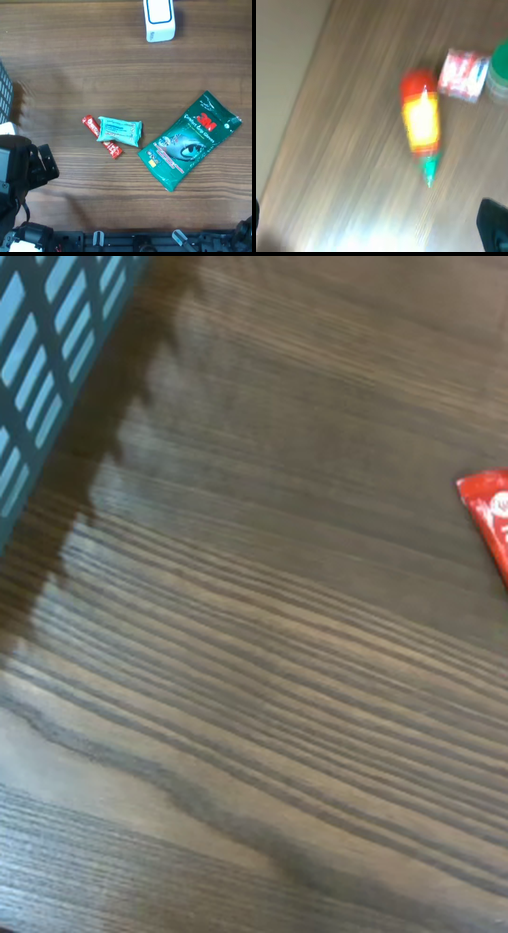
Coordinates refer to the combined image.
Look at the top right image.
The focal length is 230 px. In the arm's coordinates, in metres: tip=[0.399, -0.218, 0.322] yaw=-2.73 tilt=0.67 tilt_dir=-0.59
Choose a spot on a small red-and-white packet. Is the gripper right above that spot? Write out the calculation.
Small red-and-white packet: at (465, 70)
Where the gripper would land: (443, 166)
Gap right in the image ≈ 0.042 m
Gap up in the image ≈ 0.162 m
Image right, in the arm's axes = (cos(yaw), sin(yaw)) = (cos(-2.73), sin(-2.73)) = (-0.916, -0.400)
Image up, in the arm's axes = (-sin(yaw), cos(yaw)) = (0.400, -0.916)
Move = gap right · image right + gap up · image up = 0.042 · (-0.916, -0.400) + 0.162 · (0.400, -0.916) = (0.026, -0.165) m
Target = tip + move = (0.399, -0.218) + (0.026, -0.165) = (0.425, -0.383) m
Distance to move = √(0.026² + (-0.165)²) = 0.167 m
Lined up (within 0.02 m)? 0.167 ≥ 0.02, so no
